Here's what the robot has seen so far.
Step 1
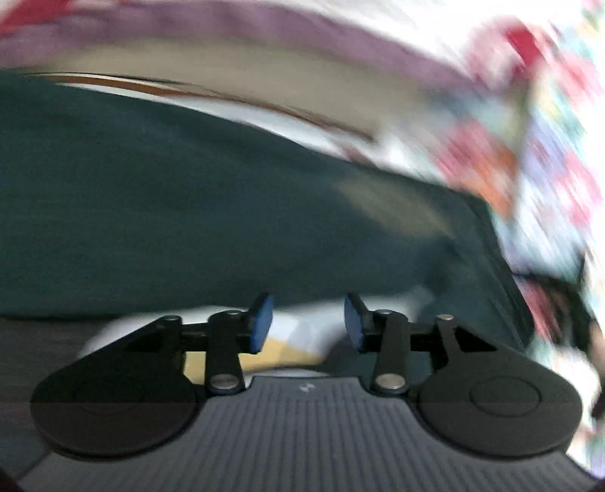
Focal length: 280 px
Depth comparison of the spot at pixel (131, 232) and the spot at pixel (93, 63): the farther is the spot at pixel (93, 63).
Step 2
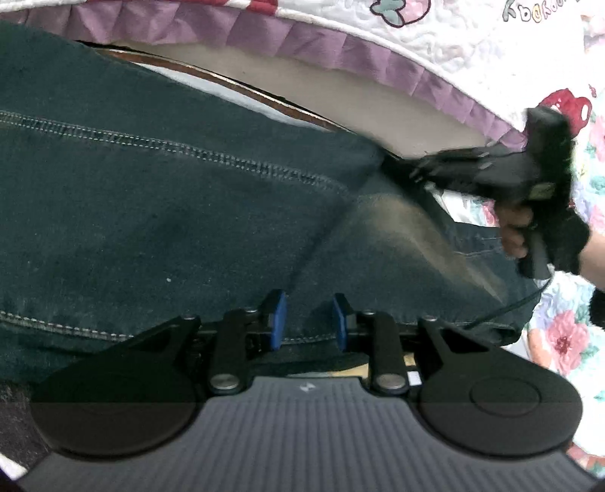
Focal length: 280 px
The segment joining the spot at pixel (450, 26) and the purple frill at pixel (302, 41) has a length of 19.9 cm.
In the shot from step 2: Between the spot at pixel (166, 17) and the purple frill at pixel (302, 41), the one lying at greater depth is the purple frill at pixel (302, 41).
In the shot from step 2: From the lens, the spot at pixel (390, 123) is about 41.4 cm away.
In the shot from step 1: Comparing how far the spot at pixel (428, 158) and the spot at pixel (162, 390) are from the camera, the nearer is the spot at pixel (162, 390).
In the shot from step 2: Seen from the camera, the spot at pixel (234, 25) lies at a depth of 22.6 cm.
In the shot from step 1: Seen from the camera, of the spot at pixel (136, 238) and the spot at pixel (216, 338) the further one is the spot at pixel (136, 238).
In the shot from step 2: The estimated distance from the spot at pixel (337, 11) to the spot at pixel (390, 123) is 21.5 cm.
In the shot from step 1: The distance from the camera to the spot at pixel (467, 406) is 4.8 cm.
